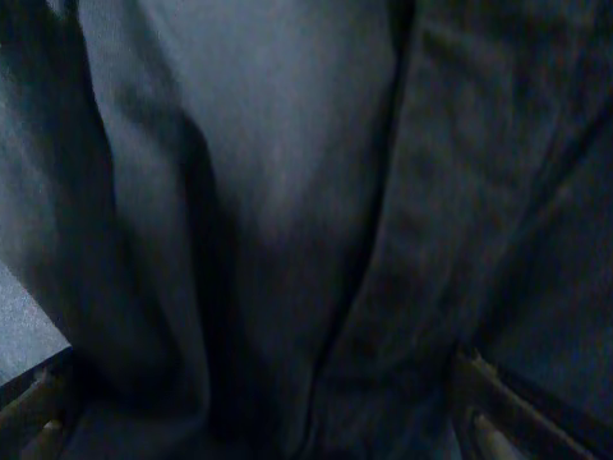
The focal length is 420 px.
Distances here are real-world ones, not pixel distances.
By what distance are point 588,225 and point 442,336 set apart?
44mm

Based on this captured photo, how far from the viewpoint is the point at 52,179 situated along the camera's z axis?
3.32 inches

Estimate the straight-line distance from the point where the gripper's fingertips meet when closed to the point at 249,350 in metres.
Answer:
0.007

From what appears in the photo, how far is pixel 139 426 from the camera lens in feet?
0.31

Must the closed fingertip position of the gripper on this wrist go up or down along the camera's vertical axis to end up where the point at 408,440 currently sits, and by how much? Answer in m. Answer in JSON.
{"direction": "down", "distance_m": 0.018}

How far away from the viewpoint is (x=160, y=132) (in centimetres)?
8.8

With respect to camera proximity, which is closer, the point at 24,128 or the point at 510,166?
the point at 24,128

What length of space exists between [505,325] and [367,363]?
0.119ft

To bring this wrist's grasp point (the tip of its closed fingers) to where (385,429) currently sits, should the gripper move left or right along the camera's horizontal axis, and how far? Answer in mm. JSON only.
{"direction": "right", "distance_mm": 30}

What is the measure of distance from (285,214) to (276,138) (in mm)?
17

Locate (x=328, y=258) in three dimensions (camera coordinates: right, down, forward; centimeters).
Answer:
(0.5, 0.7, 9.7)

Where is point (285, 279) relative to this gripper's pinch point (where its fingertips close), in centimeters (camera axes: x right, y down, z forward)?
(0.5, -2.3, 0.0)

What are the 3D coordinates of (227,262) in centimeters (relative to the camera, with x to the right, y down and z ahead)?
(-1.8, 0.7, 9.4)

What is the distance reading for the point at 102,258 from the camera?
8.8 cm

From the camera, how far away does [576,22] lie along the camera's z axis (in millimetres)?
98

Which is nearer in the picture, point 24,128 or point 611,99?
point 24,128

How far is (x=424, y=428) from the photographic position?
0.11m

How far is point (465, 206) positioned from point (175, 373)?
7.8cm

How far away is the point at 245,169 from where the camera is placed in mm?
91

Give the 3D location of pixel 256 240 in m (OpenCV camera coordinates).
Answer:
(-0.011, 0.002, 0.093)

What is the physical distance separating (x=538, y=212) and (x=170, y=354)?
9.5cm

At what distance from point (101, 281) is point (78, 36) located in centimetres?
5.4

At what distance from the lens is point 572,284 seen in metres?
0.11

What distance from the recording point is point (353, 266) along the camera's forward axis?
0.10 metres
